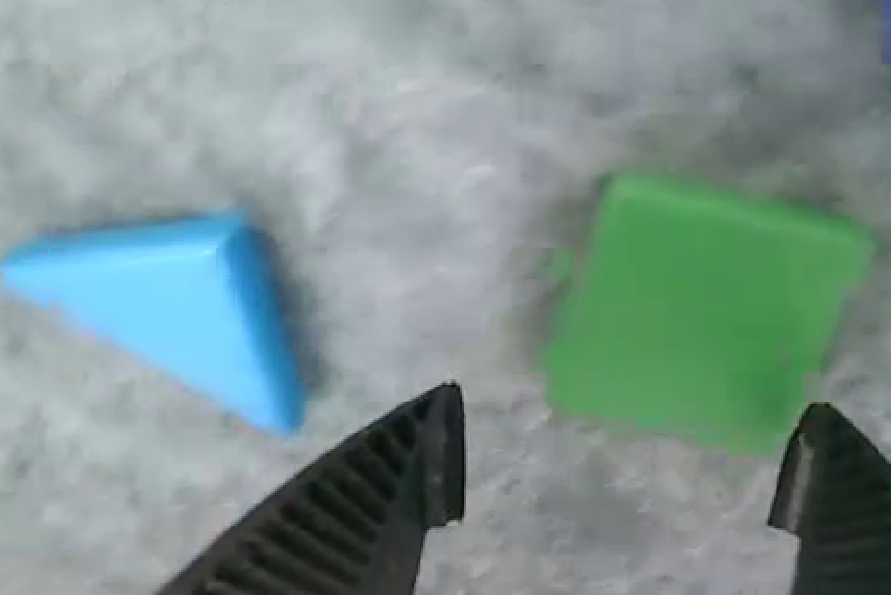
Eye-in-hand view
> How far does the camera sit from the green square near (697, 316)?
Approximately 11.7 cm.
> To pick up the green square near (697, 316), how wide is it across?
I'd estimate 3.5 cm.
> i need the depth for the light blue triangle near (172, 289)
Approximately 11.9 cm.
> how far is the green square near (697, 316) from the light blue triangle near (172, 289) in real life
That's roughly 7.1 cm.
